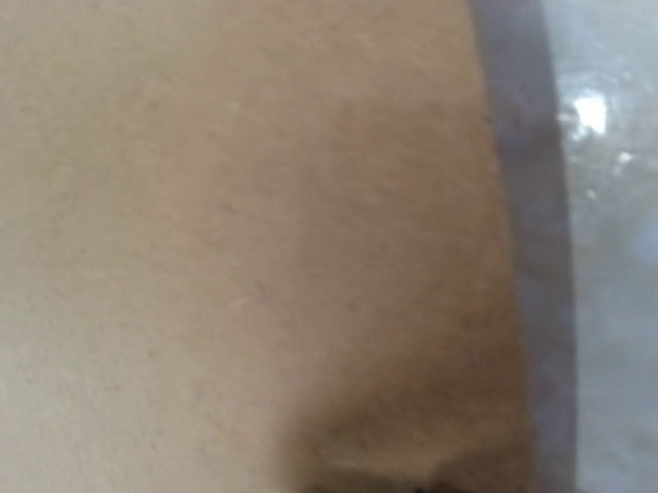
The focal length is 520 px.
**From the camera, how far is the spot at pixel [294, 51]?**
135mm or so.

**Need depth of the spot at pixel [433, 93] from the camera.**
About 125mm from the camera.

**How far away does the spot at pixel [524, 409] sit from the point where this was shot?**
115mm, roughly.

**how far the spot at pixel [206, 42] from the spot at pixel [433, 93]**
I'd say 65mm.

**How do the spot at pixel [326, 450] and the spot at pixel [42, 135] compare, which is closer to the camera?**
the spot at pixel [326, 450]

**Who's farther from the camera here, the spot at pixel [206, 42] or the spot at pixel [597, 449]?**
The spot at pixel [206, 42] is the more distant one.

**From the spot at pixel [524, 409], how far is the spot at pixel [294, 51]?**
Around 107mm, point to point.

